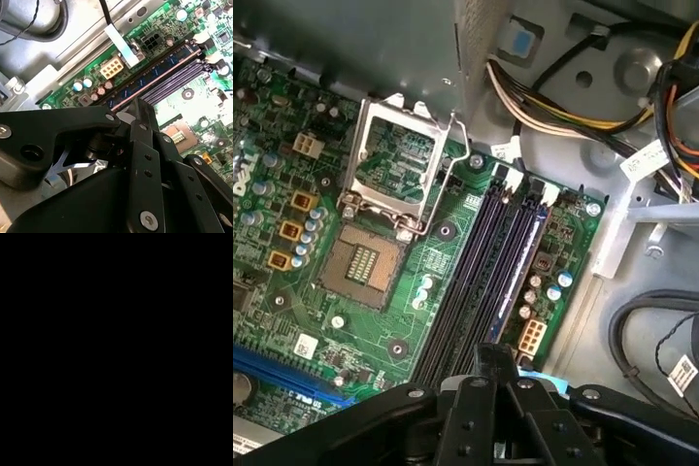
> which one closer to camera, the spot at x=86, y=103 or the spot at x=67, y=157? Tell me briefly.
Closer: the spot at x=67, y=157
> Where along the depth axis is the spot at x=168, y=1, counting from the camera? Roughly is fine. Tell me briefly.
The spot at x=168, y=1 sits about 17 centimetres away.
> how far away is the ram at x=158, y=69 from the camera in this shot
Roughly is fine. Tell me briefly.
I'd say 18 centimetres.
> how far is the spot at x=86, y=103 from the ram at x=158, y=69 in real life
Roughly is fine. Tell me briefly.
The distance is about 8 centimetres.
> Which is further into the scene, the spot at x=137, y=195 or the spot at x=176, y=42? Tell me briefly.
It's the spot at x=176, y=42.
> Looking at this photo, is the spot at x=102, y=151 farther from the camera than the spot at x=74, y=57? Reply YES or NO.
NO.
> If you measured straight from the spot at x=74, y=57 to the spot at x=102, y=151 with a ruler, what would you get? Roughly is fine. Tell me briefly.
It's about 12 centimetres.
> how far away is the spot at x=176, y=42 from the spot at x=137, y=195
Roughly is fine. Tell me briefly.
That's roughly 15 centimetres.
